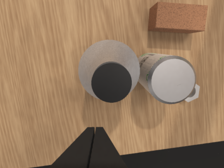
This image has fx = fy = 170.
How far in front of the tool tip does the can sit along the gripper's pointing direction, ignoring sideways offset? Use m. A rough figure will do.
0.08
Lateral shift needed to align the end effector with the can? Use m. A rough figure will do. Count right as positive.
0.09
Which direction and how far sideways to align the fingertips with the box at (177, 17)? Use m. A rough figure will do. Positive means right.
0.13
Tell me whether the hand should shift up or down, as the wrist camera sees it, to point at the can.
up
